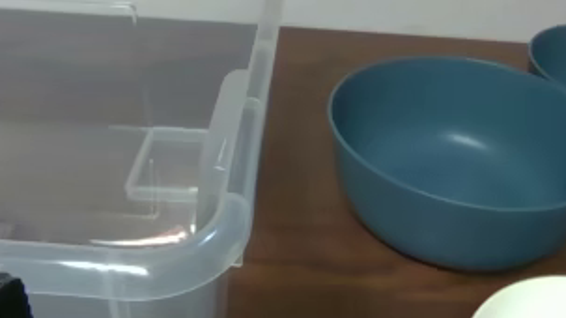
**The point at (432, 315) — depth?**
31.4 centimetres

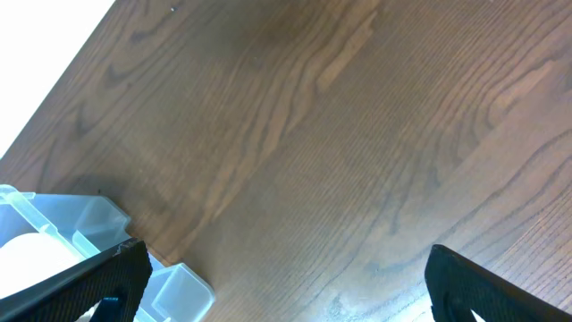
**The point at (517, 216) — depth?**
31.7 centimetres

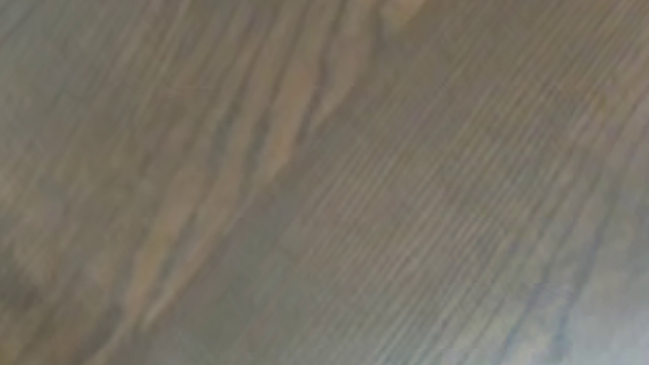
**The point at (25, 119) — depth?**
41.6 centimetres

